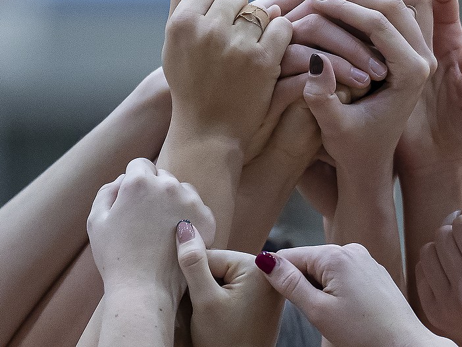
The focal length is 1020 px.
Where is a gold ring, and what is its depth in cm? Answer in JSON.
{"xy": [255, 16], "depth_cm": 65.6}
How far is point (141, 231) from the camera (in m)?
0.575
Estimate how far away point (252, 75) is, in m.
0.654
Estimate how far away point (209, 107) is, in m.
0.654
